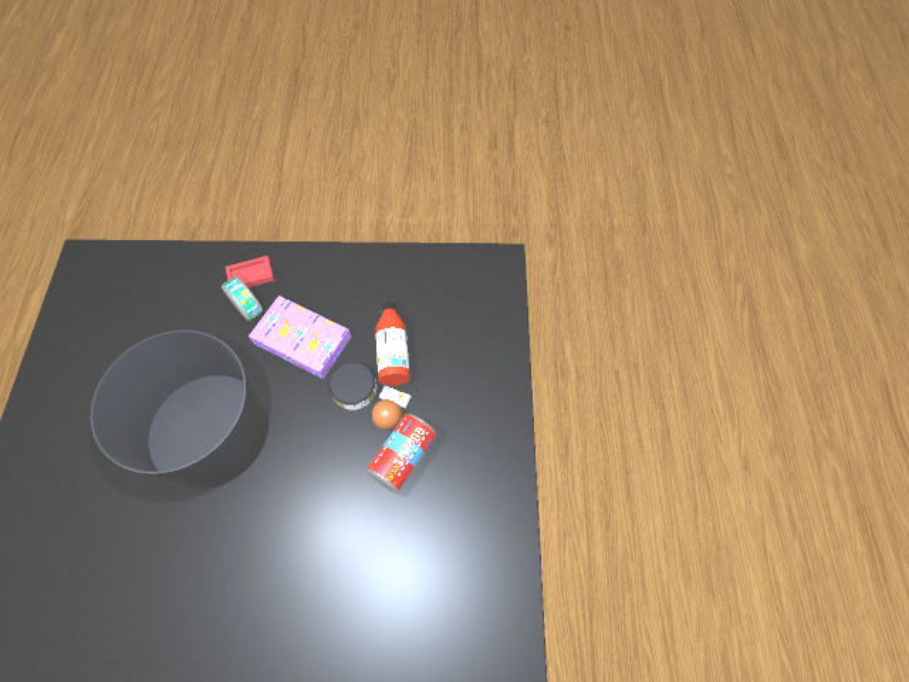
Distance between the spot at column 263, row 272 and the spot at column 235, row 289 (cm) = 11.7 cm
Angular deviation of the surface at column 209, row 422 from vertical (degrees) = 90°
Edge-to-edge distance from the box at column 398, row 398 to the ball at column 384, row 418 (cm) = 0.9 cm
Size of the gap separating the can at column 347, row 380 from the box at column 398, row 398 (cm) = 0.9 cm
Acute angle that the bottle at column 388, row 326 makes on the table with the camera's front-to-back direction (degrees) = 7°
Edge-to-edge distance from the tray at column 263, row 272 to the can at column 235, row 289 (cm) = 1.3 cm
